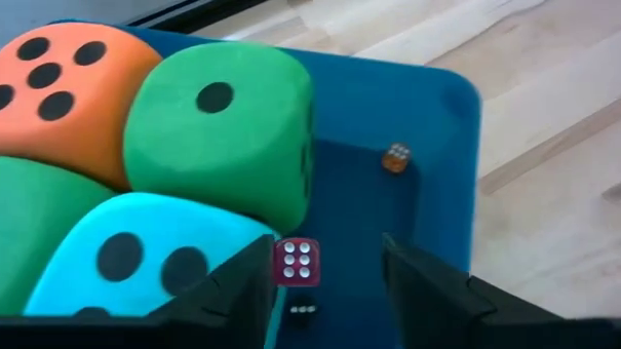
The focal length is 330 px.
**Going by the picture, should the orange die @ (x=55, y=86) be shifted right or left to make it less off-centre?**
right

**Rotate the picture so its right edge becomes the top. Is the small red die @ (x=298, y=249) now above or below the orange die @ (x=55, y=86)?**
above

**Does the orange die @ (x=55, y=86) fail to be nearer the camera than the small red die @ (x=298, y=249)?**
yes

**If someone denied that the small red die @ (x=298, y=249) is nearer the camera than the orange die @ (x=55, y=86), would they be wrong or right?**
wrong

